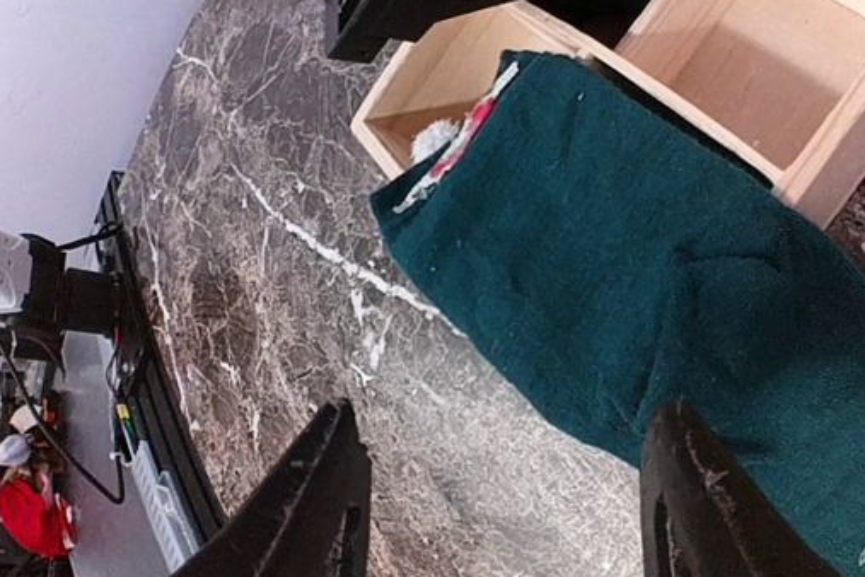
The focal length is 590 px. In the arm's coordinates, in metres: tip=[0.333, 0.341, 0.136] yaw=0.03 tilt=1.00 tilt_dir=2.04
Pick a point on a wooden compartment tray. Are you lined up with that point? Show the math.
Wooden compartment tray: at (819, 0)
Where the gripper would land if lowered straight down: (719, 400)
Offset right in the picture ≈ 0.056 m
Offset up in the picture ≈ 0.133 m
Picture right, in the arm's axes = (cos(yaw), sin(yaw)) = (cos(0.03), sin(0.03)) = (1.000, 0.030)
Picture up, in the arm's axes = (-sin(yaw), cos(yaw)) = (-0.030, 1.000)
Move = offset right · picture right + offset up · picture up = 0.056 · (1.000, 0.030) + 0.133 · (-0.030, 1.000) = (0.052, 0.135) m
Goal = tip + move = (0.333, 0.341) + (0.052, 0.135) = (0.385, 0.476) m
Length of the move = √(0.052² + 0.135²) = 0.145 m
Lined up (within 0.02 m)? 0.145 ≥ 0.02, so no
